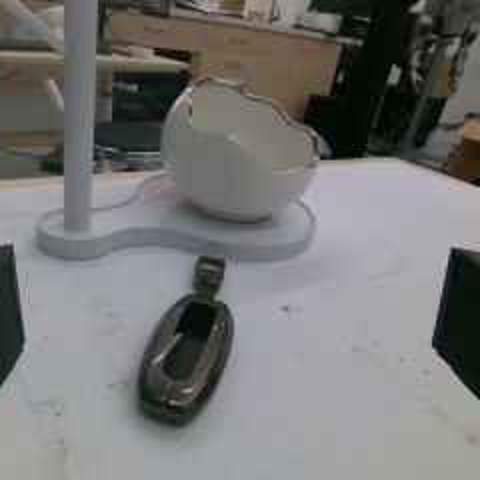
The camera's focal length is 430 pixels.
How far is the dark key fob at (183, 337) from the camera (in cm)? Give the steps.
Physical size ≈ 4.0 cm
Edges: (156, 325), (227, 357)
Size in the image = sqrt((227 - 156)^2 + (357 - 325)^2) = 78 px
Depth = focal length * physical size / size in the image = 430 * 4.0 / 78 = 22.1 cm
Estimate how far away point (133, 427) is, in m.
0.184
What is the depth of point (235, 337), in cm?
25.0
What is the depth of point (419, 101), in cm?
326.3
